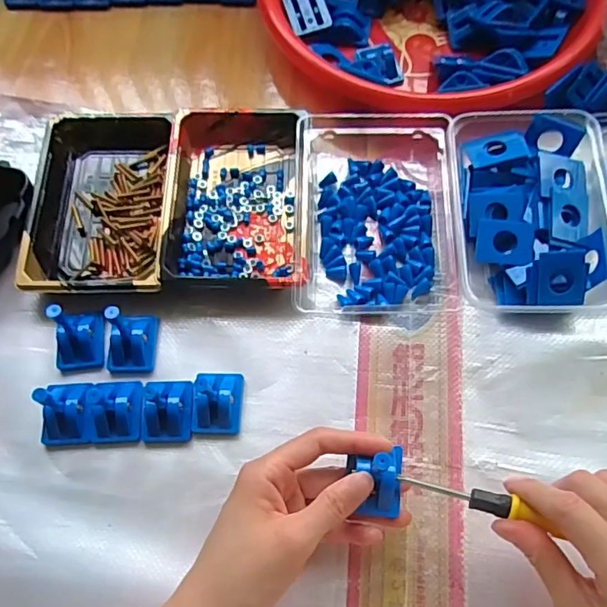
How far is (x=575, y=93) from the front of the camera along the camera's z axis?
1.510 feet

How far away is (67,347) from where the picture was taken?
15.26 inches

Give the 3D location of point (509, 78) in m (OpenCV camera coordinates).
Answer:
(0.168, -0.175, 0.458)

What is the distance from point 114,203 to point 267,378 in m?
0.199

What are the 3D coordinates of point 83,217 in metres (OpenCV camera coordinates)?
(-0.179, -0.063, 0.454)

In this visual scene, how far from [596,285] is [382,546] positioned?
239 mm

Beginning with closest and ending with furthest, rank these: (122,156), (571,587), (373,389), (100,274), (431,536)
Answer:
(571,587)
(431,536)
(373,389)
(100,274)
(122,156)

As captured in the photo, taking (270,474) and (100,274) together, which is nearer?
(270,474)

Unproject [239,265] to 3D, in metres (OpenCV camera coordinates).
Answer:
(-0.049, -0.024, 0.421)

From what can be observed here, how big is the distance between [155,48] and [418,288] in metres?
0.349

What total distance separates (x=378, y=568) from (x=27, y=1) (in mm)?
620

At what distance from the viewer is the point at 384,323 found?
1.299 ft

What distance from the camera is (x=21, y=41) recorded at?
56.0 centimetres

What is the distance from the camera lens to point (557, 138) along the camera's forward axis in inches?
17.03

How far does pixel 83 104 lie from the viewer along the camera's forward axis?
1.679ft

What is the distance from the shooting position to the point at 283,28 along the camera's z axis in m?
0.496

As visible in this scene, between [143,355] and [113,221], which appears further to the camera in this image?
[113,221]

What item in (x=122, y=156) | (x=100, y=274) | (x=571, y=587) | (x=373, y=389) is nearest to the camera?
(x=571, y=587)

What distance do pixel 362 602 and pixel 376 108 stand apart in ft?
1.269

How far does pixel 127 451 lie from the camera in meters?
0.358

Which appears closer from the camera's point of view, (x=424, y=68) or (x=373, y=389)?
(x=373, y=389)

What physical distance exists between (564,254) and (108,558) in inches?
14.85

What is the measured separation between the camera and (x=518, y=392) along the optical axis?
14.19 inches
